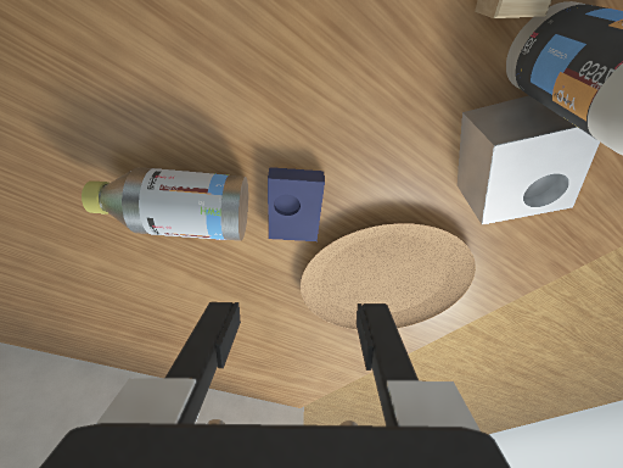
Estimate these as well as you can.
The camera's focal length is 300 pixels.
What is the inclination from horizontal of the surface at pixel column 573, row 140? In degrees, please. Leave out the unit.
0

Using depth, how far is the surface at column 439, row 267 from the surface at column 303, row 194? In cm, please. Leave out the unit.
22.0

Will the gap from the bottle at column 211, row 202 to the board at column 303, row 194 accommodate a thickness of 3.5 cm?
no

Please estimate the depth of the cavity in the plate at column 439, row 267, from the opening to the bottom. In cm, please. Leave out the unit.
1.2

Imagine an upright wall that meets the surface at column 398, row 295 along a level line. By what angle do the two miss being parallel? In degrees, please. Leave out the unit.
90

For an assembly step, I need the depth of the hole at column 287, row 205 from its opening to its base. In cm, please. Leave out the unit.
0.5

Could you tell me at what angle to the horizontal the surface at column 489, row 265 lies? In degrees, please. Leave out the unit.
0

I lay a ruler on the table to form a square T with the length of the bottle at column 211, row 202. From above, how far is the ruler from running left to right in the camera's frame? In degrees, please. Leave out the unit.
83

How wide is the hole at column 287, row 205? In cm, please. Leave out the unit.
2.7

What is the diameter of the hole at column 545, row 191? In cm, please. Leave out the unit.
3.3

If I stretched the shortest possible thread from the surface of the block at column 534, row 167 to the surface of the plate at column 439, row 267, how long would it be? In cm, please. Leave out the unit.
4.6

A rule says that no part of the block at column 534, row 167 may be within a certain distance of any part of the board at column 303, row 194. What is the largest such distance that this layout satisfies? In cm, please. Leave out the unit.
13.0

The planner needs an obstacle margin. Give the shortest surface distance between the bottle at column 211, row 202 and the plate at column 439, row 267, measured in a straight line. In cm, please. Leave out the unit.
9.1

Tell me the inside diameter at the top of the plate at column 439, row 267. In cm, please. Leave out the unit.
22.7

